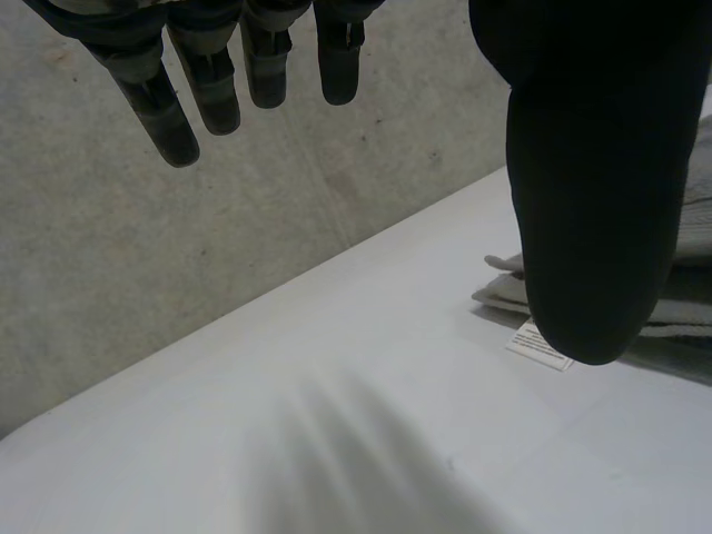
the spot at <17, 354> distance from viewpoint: 58.2 centimeters.
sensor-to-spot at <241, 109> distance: 64.3 centimeters.
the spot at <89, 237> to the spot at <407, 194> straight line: 49.1 centimeters.
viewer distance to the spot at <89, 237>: 59.5 centimeters.
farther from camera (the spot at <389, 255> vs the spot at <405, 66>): The spot at <405, 66>.
